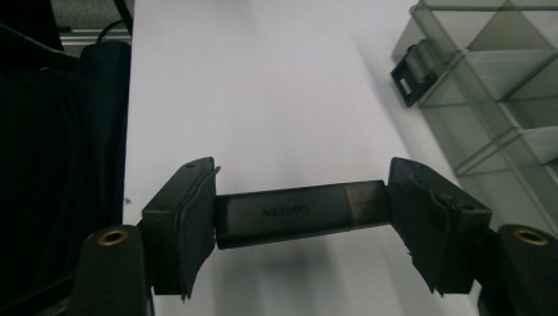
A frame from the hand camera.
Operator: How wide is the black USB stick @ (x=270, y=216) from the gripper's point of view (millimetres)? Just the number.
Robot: 14
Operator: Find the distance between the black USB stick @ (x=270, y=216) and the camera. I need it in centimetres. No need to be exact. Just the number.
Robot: 8
